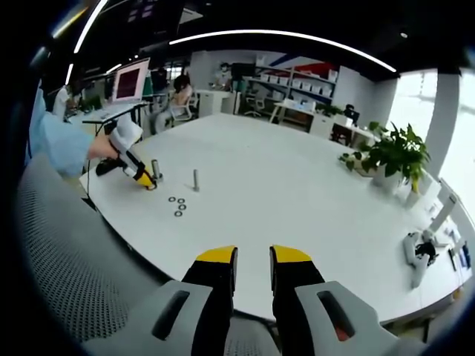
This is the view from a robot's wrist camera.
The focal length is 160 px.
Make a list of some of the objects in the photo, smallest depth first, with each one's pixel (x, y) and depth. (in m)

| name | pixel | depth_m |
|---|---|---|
| metal cylinder | [154, 163] | 0.375 |
| green potted plant | [327, 110] | 2.805 |
| white storage bin | [332, 76] | 3.626 |
| white storage bin | [315, 89] | 4.065 |
| white office chair | [258, 104] | 4.615 |

